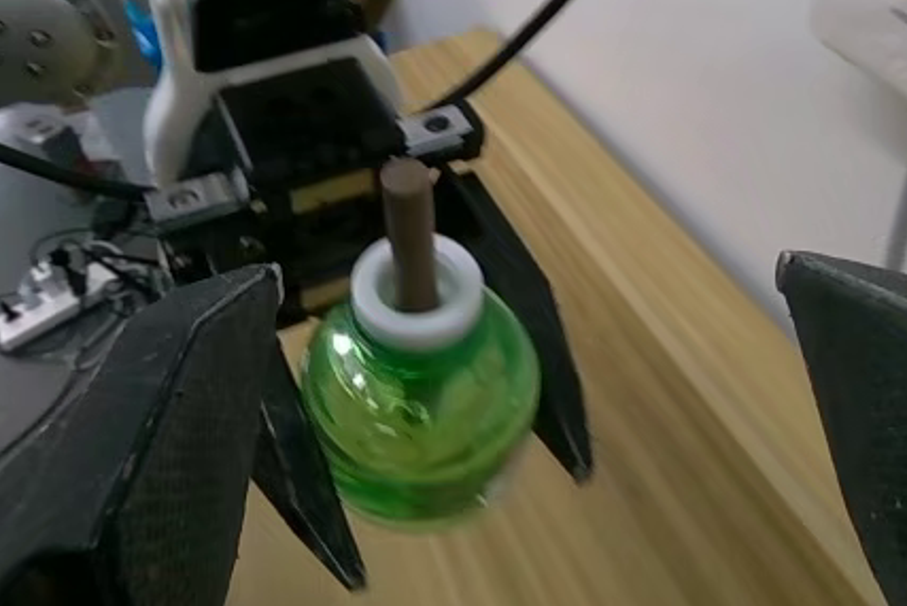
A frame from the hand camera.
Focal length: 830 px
need width of the green liquid bottle
=> Close to 1.5 inches.
So how far away from us is the small white cap in this picture?
=> Estimated at 4.7 inches.
